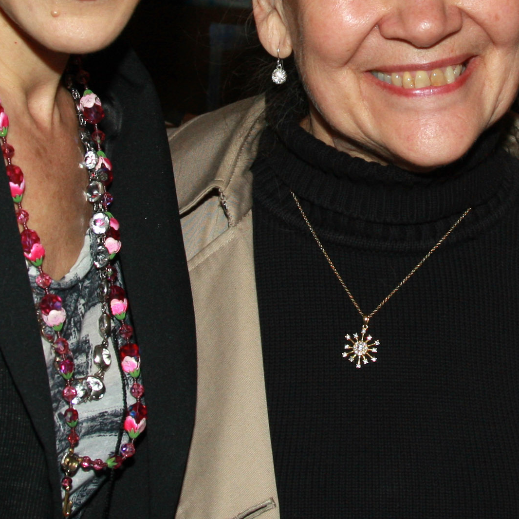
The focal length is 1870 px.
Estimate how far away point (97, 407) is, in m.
0.922
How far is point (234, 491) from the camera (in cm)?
95.2
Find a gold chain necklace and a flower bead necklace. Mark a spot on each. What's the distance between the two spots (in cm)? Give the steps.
Gold chain necklace: pixel (363, 339), depth ≈ 100.1 cm
Flower bead necklace: pixel (111, 280), depth ≈ 94.7 cm
Gap in the image plane ≈ 13.2 cm
Depth gap = 100.1 − 94.7 = 5.4 cm
Distance = √(gap in the image plane² + depth gap²) = √(13.2² + 5.4²) = 14.3 cm
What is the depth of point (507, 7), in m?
1.007
